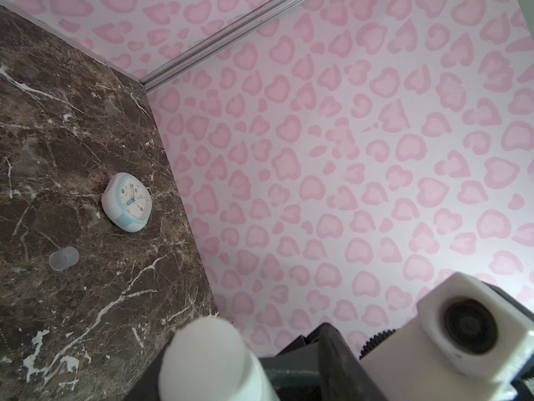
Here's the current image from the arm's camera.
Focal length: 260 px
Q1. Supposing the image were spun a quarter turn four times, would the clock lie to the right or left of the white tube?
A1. left

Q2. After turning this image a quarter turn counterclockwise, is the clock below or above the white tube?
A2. below

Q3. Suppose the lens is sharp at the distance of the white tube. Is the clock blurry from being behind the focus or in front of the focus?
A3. behind the focus

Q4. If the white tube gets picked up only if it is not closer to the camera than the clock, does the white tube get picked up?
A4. no

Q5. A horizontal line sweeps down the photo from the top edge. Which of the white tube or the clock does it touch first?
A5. the clock

